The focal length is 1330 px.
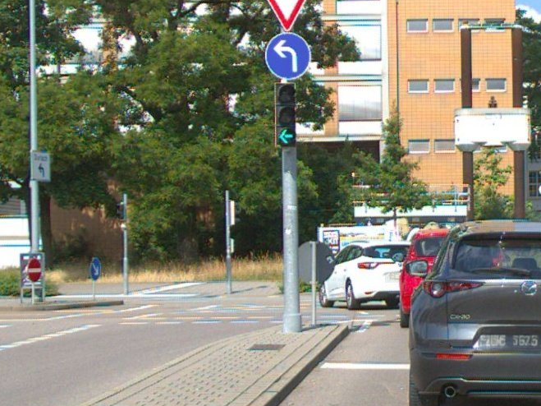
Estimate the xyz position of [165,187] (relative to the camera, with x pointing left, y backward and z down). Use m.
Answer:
(4.26, -56.00, -0.59)

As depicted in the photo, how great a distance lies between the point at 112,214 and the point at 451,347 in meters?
49.8

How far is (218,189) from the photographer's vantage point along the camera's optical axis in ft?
188

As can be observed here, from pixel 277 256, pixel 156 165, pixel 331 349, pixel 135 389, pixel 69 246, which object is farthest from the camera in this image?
pixel 69 246

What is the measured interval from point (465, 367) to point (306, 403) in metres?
2.35

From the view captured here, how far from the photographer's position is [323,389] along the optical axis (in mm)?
12295

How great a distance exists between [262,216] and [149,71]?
410 inches

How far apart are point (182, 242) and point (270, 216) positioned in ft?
14.4

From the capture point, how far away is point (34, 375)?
14.8 metres

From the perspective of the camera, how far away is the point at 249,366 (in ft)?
43.8

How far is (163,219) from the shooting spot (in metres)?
56.6

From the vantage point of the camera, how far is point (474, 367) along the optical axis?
30.2 feet

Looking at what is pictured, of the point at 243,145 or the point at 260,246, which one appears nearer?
the point at 243,145

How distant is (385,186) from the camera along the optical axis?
45.1m

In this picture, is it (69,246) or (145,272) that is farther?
(69,246)

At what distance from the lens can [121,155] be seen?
55339 mm

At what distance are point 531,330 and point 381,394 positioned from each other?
301cm

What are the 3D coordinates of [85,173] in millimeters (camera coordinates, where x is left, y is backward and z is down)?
(7487, -56499, -1173)

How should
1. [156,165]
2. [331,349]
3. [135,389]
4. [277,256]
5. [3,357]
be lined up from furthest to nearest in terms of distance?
1. [277,256]
2. [156,165]
3. [3,357]
4. [331,349]
5. [135,389]

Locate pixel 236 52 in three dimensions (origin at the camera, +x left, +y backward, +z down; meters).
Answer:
(1.41, -56.97, -6.05)

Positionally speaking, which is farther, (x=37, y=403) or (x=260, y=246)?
(x=260, y=246)

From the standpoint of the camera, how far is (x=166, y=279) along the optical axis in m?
55.9

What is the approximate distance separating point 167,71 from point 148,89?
1136 millimetres
